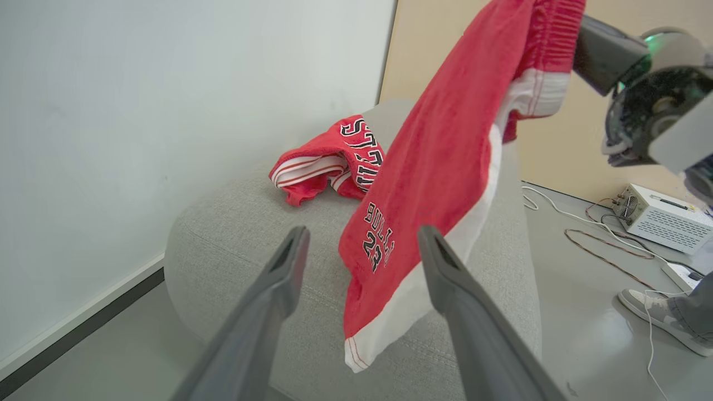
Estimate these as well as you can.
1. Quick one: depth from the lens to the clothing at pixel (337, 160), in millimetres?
411 millimetres
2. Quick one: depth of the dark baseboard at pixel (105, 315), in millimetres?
553 millimetres
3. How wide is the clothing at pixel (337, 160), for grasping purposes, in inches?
3.9 inches
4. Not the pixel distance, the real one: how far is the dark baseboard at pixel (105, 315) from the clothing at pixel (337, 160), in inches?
23.8 inches
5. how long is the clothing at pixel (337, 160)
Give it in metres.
0.161 metres
